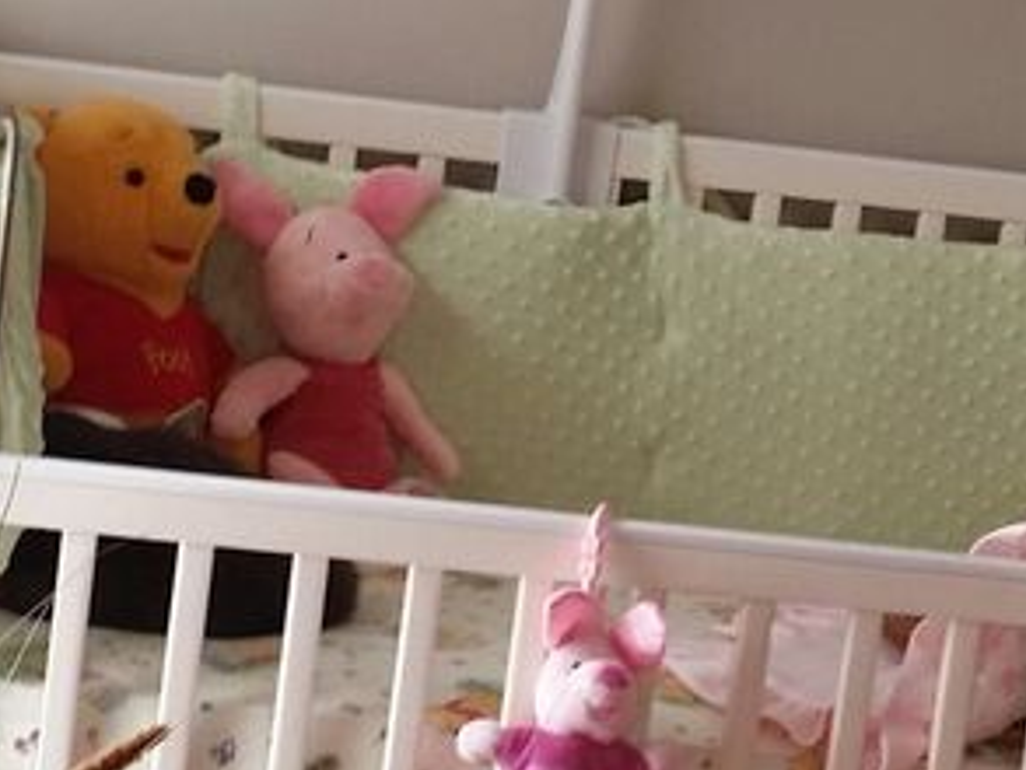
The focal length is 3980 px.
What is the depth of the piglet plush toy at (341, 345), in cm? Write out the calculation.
Edge pixels: (379, 169), (377, 493)
Actual span: about 24.0 cm
Span in pixels = sqrt((379 - 377)^2 + (493 - 169)^2) = 324 px
Depth = focal length * actual span / span in pixels = 3980 * 24.0 / 324 = 294.8 cm
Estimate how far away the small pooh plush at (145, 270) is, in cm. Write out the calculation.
Edge pixels: (133, 101), (137, 437)
Actual span: about 23.9 cm
Span in pixels = sqrt((137 - 133)^2 + (437 - 101)^2) = 336 px
Depth = focal length * actual span / span in pixels = 3980 * 23.9 / 336 = 283.1 cm
